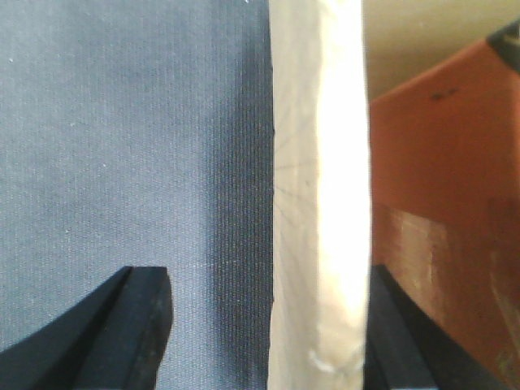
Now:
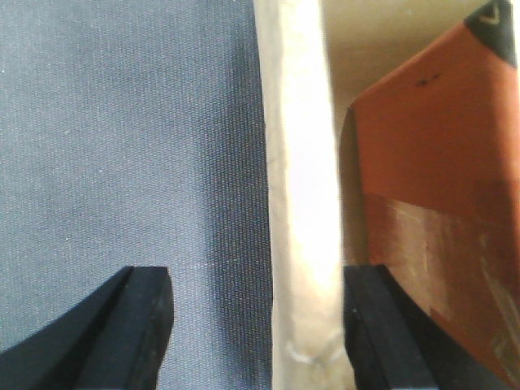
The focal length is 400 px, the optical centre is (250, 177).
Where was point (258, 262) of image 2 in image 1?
[257, 264]
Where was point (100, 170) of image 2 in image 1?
[104, 164]
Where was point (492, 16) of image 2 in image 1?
[517, 37]
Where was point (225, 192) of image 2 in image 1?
[228, 193]
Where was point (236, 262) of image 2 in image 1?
[235, 263]
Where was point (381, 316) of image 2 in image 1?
on the gripper
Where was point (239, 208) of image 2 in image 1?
[241, 210]
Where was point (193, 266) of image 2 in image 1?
[192, 266]
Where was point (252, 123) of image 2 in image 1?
[259, 125]
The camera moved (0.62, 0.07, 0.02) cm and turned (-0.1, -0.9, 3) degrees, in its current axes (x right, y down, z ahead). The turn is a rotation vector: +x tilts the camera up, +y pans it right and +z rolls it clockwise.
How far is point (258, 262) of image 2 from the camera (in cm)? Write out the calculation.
In image 1: (257, 264)
Lens distortion: small
Corrected for the turn = (257, 264) rotated by (0.1, 0.9, -3) degrees = (268, 263)
Disparity in x = 268 − 258 = 10 px
Pixels from centre = 268 − 250 = 18 px
Depth = (focal length × move right − pixels from centre × move ahead) / disparity = (400 × 0.62 − 18 × 0.02) / 10 = (248 − 0.36) / 10 = 247.64 / 10 = 24.8 cm
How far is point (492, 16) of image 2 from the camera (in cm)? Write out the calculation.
In image 1: (517, 37)
Lens distortion: small
Corrected for the turn = (517, 37) rotated by (0.1, 0.9, -3) degrees = (519, 21)
Disparity in x = 519 − 492 = 27 px
Pixels from centre = 519 − 250 = 269 px
Depth = (focal length × move right − pixels from centre × move ahead) / disparity = (400 × 0.62 − 269 × 0.02) / 27 = (248 − 5.38) / 27 = 242.62 / 27 = 9.0 cm
